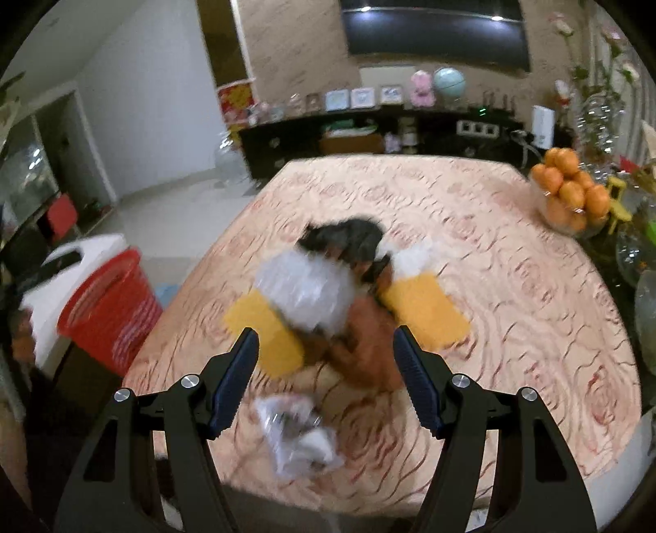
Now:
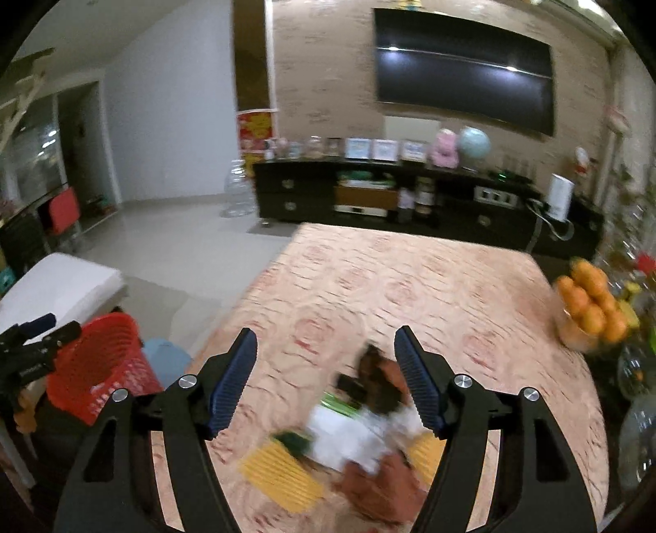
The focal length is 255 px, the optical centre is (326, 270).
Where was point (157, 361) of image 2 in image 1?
[163, 299]
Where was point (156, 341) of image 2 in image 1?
[162, 288]
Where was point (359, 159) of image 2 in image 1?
[339, 109]
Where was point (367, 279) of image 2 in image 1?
[348, 188]
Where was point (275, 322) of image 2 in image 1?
[263, 230]
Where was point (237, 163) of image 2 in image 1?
[223, 135]
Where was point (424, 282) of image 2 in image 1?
[401, 185]
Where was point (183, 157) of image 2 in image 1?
[170, 141]
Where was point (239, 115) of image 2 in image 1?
[219, 90]
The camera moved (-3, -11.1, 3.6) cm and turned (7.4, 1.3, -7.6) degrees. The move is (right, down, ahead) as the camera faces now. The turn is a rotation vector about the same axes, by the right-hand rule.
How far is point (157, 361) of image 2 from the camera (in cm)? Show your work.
In image 1: (163, 299)
Lens distortion: too large to triangulate
Estimated depth ≈ 43.9 cm
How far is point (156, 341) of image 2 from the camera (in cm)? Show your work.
In image 1: (162, 288)
Lens distortion: too large to triangulate
Estimated depth ≈ 48.9 cm
